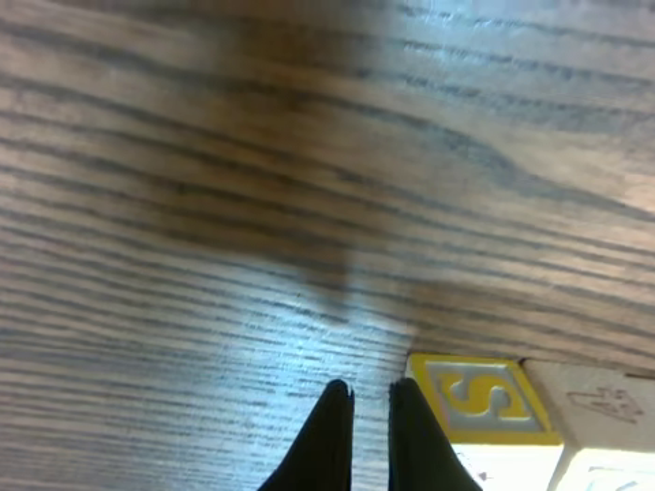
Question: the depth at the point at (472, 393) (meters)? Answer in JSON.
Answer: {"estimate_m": 0.101}

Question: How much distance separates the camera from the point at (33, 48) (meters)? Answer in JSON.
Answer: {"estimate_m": 0.087}

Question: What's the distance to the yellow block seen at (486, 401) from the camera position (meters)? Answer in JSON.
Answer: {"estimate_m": 0.099}

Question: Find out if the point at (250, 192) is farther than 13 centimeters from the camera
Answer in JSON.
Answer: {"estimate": false}

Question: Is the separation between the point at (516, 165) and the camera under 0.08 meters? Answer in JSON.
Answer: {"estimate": false}

